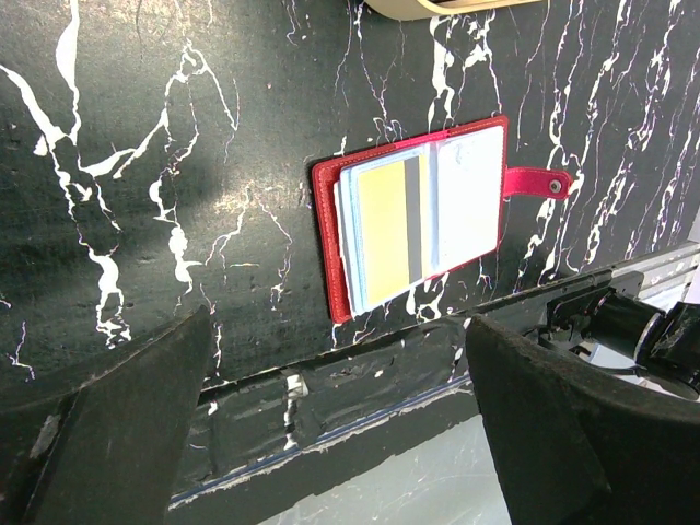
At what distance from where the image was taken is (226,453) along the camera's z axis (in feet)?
0.89

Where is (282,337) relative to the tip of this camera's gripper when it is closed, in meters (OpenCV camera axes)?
(-0.034, 0.025, 0.113)

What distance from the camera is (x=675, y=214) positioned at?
547 mm

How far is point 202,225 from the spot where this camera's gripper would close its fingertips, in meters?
0.10

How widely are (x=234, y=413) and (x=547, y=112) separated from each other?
31.6 cm

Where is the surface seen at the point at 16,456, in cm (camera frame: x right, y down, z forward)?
(-4.7, 2.8, 6.2)

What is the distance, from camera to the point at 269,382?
10.69 inches

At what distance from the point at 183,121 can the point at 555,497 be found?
190mm

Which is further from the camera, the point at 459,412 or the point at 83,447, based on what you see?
the point at 459,412

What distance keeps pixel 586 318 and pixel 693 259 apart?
0.32m

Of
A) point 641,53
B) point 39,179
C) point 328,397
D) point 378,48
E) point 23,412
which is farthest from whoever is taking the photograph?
point 641,53

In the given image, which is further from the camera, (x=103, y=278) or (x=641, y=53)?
(x=641, y=53)

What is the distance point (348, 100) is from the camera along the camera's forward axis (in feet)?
0.76

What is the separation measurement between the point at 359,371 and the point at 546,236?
0.709 ft

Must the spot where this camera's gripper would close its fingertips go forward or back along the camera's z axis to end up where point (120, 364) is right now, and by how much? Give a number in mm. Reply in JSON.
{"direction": "back", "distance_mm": 56}

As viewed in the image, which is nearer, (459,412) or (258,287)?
(258,287)

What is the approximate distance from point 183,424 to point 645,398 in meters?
0.11

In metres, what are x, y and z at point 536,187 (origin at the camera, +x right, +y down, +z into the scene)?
(0.144, -0.058, 0.317)

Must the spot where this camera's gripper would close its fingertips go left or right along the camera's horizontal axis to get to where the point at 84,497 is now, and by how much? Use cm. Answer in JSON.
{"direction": "left", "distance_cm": 4.6}

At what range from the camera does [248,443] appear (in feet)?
0.92

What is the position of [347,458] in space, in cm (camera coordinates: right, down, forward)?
(0.4, 15.2, 33.6)

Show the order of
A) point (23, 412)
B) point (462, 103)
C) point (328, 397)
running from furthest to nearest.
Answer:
1. point (328, 397)
2. point (462, 103)
3. point (23, 412)

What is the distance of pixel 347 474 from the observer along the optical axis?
343mm

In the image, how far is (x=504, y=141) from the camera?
30.2 centimetres

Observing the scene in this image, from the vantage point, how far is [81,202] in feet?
0.58

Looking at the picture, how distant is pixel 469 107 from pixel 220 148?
0.558 feet

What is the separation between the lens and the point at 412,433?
37.5 centimetres
